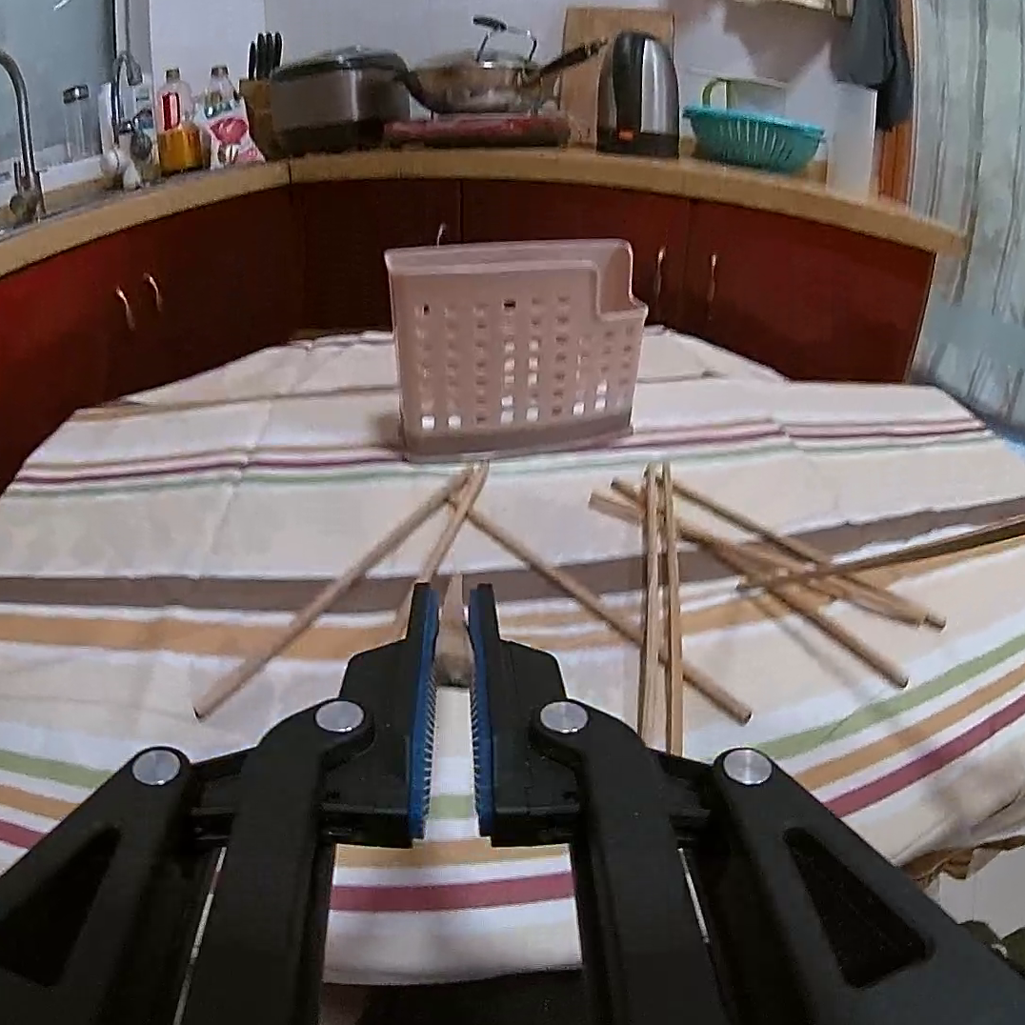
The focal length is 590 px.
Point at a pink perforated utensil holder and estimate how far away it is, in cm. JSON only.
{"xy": [514, 339], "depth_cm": 38.7}
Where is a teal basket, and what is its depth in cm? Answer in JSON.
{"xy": [732, 137], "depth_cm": 86.4}
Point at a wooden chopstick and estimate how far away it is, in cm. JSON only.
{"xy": [425, 511], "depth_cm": 37.8}
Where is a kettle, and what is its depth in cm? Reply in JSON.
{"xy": [636, 81], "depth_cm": 76.6}
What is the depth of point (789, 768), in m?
0.211
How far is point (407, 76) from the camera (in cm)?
97.1
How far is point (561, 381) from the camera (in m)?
0.413
